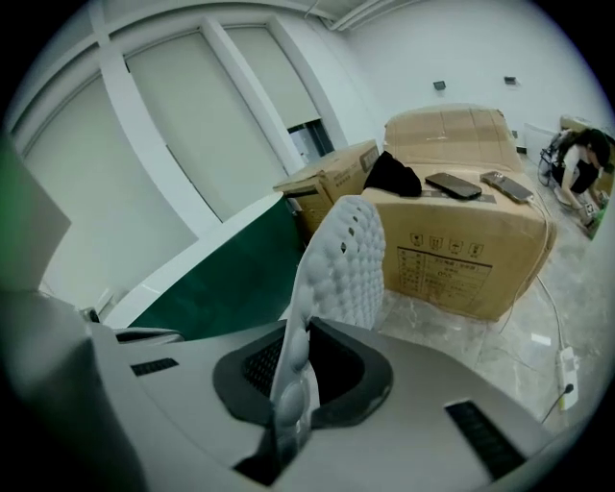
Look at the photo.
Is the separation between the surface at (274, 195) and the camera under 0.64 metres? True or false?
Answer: False.
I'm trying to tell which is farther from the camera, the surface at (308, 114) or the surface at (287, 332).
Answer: surface at (308, 114)
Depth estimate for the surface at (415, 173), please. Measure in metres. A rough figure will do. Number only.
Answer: 0.39
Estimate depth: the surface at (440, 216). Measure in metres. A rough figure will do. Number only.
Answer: 0.26
